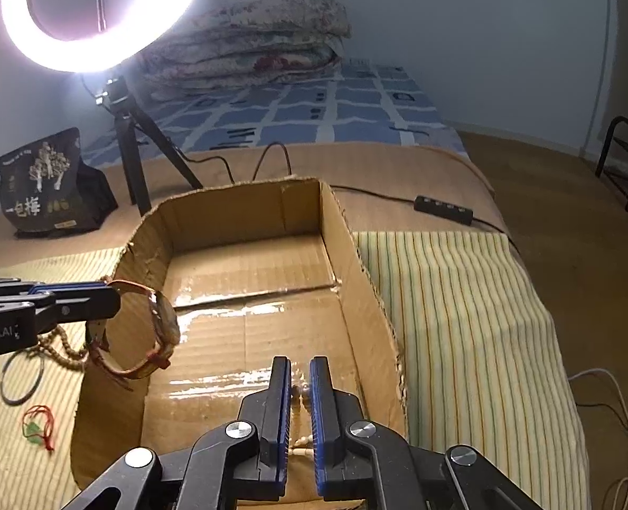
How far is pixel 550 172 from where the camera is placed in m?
1.176

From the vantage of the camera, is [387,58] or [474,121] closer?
[387,58]

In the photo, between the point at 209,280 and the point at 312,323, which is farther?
the point at 209,280

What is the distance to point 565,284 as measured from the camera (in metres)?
0.697

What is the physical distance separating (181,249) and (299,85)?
32.58 inches

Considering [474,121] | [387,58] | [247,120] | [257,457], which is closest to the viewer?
[257,457]

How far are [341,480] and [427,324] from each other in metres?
0.191

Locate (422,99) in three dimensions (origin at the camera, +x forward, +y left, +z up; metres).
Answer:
(0.810, -0.307, 0.443)

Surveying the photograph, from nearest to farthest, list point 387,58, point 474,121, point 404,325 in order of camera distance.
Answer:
1. point 404,325
2. point 387,58
3. point 474,121

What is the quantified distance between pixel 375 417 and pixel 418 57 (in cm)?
155.8

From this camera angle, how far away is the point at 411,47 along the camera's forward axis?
1.230 meters

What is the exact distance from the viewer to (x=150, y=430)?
177 millimetres

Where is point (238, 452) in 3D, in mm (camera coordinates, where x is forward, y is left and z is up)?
(65, 18, -47)

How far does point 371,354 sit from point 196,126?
700mm

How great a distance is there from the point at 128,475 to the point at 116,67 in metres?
0.385

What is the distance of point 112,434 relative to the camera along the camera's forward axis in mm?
149

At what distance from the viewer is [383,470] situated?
0.057 meters

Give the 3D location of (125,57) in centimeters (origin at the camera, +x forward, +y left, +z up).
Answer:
(25.5, 19.4, 21.5)

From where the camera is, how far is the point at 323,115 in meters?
0.684

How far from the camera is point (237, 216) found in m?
0.305

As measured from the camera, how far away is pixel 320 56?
919mm

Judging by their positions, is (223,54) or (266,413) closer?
(266,413)

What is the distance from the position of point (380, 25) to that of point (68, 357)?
1574 mm
